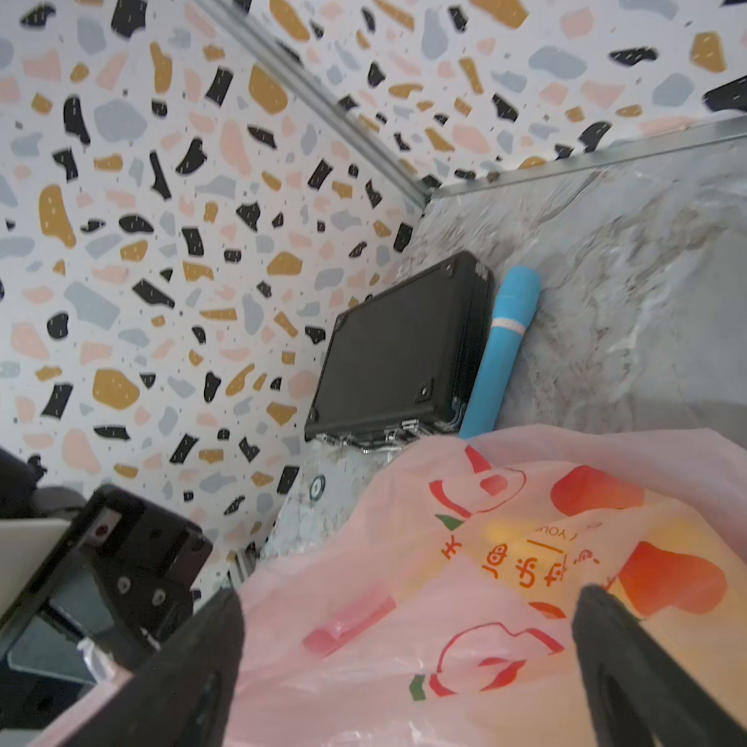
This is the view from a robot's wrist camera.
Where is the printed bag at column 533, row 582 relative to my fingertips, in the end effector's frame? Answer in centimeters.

right by 5.8 cm, down by 8.8 cm, forward by 7.6 cm

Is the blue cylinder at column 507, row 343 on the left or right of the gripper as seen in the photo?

right

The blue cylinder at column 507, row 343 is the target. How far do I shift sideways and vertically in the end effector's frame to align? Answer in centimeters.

right by 9.8 cm, down by 8.4 cm

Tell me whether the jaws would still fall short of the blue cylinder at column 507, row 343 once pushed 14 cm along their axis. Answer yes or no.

yes

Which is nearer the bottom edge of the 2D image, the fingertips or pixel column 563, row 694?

pixel column 563, row 694

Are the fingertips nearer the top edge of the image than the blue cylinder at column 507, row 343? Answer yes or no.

no

